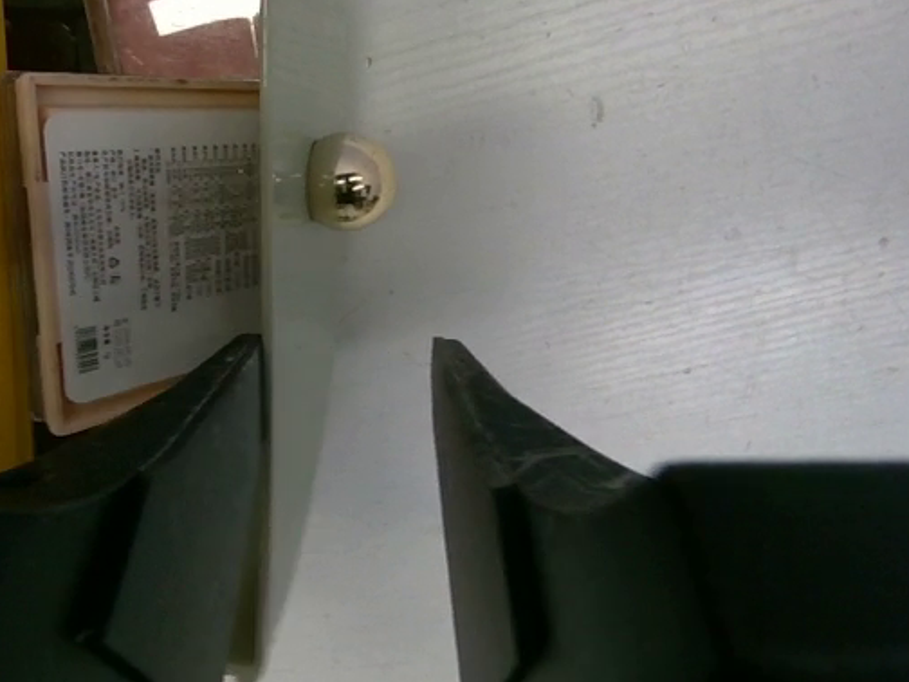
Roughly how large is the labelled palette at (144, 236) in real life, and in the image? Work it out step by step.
Real size ≈ 6.1 cm
Edges: (135, 79), (153, 383)
Size in the image = sqrt((153 - 135)^2 + (383 - 79)^2) = 305 px
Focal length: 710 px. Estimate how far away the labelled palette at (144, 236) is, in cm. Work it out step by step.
Distance = focal length * real size / size in the image = 710 * 6.1 / 305 = 14.2 cm
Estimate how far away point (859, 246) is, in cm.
20.1
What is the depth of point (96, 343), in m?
0.135
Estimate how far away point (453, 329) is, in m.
0.227
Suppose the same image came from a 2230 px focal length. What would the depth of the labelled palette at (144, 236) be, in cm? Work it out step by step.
Distance = focal length * real size / size in the image = 2230 * 6.1 / 305 = 44.6 cm
